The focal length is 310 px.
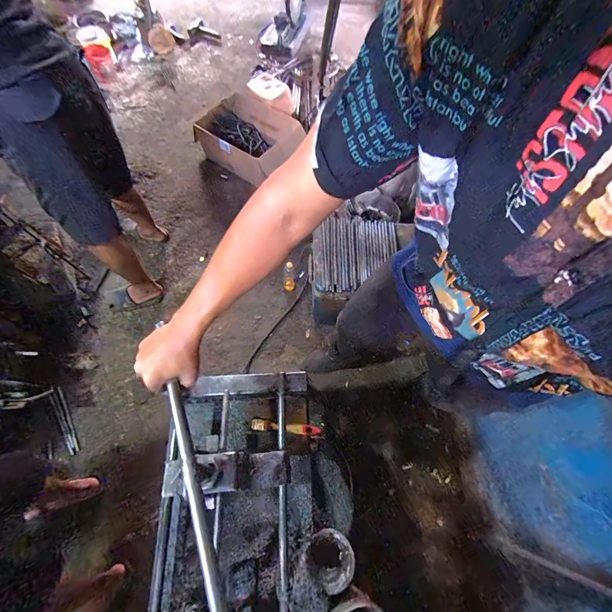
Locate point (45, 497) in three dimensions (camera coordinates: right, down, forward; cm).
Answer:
(-93.2, 68.6, 110.4)

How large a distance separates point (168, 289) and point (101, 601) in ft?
3.876

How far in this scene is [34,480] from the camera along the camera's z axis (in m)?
1.114

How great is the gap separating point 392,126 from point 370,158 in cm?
3.2

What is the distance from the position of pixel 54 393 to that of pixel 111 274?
58.2 centimetres

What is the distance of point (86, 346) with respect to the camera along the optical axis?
1.394 m

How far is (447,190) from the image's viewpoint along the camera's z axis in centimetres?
30.0

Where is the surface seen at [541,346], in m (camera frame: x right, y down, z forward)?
(0.212, 0.037, 0.278)

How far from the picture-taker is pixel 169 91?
217.5 cm

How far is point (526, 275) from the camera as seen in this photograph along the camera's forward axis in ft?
0.837

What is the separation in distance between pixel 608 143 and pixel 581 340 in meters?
0.137

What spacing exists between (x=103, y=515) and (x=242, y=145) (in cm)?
190.1

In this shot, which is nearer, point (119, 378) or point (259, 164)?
point (119, 378)

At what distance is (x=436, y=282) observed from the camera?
1.401 ft

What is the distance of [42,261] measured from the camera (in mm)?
1334

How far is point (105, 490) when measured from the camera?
119.0 cm

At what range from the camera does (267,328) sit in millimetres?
1407

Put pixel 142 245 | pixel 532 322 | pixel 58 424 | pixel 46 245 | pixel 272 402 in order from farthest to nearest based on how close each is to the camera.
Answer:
pixel 142 245
pixel 46 245
pixel 58 424
pixel 272 402
pixel 532 322

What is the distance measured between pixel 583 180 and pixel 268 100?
7.088ft

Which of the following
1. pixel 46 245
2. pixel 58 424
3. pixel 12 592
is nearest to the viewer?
pixel 12 592

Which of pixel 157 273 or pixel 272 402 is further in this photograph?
pixel 157 273

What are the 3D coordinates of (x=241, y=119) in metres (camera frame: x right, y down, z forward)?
(-0.385, -1.113, 1.843)

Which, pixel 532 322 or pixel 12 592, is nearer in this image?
pixel 532 322
